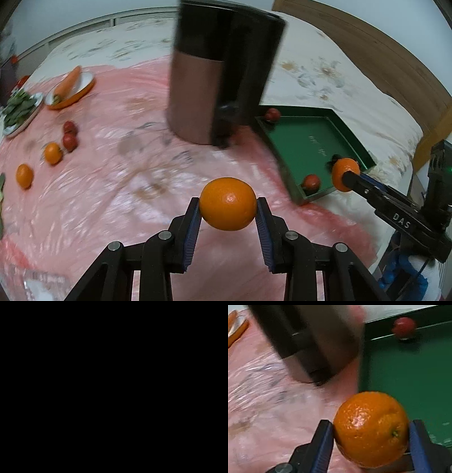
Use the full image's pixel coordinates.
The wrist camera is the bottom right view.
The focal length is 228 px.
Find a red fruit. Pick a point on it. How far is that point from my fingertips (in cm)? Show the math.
Where the fingertips would meet: at (372, 429), depth ≈ 12.9 cm
Red fruit: at (404, 328), depth ≈ 31.0 cm
Forward = object depth − fingertip depth = 31.0 − 12.9 = 18.1 cm
Right of the fingertips ≈ 4.5 cm
Down from the fingertips ≈ -8.9 cm
Total distance = √(forward² + right² + down²) = √(18.1² + 4.5² + (-8.9)²) = 20.7 cm
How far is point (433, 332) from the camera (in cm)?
32.2
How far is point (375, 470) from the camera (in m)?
0.185
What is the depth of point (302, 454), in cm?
8.8
